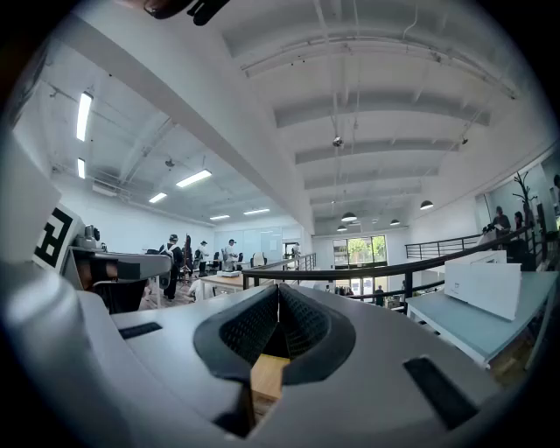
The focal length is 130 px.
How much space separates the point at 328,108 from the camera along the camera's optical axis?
6.475 feet

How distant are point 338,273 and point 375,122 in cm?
333.7

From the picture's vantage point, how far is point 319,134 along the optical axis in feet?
8.901

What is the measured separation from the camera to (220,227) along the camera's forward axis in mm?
6540

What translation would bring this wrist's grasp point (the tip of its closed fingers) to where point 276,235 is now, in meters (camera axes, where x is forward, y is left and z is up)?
(5.882, 0.113, -0.648)

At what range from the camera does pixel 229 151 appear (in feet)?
3.955

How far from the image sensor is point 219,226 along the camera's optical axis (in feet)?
21.513

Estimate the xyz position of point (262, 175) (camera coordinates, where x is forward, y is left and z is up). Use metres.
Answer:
(1.744, 0.227, 0.616)

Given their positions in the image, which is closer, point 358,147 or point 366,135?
point 366,135

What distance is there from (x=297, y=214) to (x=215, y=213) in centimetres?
488.4

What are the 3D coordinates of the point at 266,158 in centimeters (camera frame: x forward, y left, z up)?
(188.2, 19.8, 93.2)

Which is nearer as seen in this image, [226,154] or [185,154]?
[226,154]

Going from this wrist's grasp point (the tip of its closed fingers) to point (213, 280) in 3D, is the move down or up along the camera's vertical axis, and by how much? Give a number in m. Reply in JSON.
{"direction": "down", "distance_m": 0.870}

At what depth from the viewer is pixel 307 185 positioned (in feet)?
15.696

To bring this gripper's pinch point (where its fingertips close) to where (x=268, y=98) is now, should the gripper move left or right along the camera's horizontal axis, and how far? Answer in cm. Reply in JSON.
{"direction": "left", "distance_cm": 19.2}

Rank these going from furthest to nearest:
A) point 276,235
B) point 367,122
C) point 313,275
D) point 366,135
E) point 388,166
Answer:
point 276,235 → point 388,166 → point 366,135 → point 367,122 → point 313,275

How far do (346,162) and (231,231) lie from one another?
18.794ft

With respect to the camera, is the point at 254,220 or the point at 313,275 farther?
the point at 254,220

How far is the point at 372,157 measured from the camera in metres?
3.290

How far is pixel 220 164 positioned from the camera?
3.501 metres

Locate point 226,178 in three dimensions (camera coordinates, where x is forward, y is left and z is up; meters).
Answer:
(4.314, 1.860, 1.450)

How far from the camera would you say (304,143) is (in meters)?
3.065

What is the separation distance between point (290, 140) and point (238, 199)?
3.877 m

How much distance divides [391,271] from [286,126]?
2808 mm

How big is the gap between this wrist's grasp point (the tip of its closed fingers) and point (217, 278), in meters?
2.223

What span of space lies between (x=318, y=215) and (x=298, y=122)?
16.786 ft

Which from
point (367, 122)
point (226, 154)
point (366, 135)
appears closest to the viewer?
point (226, 154)
